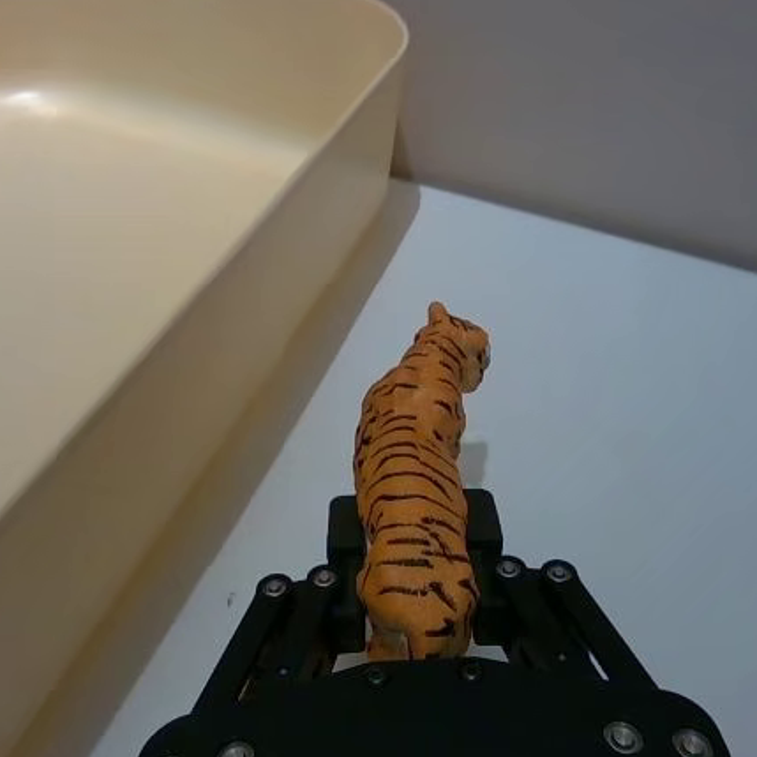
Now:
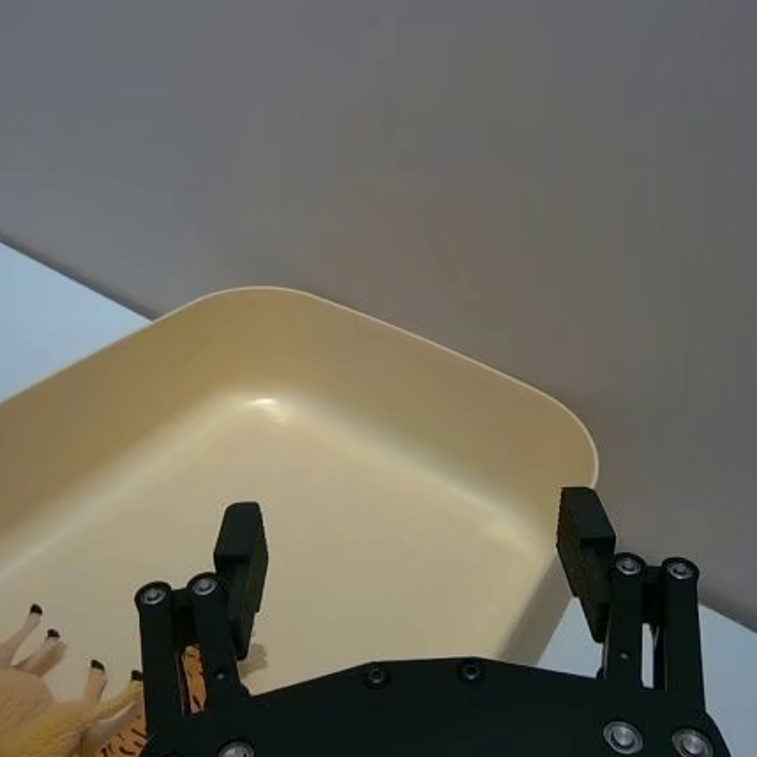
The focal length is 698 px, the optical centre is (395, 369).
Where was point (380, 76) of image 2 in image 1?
out of view
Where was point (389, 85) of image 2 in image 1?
out of view
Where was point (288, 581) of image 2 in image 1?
[75, 258]
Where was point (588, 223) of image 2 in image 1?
out of view
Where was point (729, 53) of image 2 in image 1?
out of view
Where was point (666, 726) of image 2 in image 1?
on the gripper
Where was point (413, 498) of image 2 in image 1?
[218, 167]
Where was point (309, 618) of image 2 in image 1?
[105, 286]
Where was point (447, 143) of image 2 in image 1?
out of view
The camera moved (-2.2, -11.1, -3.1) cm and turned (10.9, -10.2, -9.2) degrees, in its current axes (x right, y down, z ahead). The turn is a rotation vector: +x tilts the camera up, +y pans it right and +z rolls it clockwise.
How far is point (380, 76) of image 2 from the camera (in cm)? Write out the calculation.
Match in image 1: out of view, so can't triangulate
Depth ~ 30.7 cm
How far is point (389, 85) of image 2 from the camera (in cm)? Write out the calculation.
Match in image 1: out of view, so can't triangulate
Depth ~ 30.7 cm
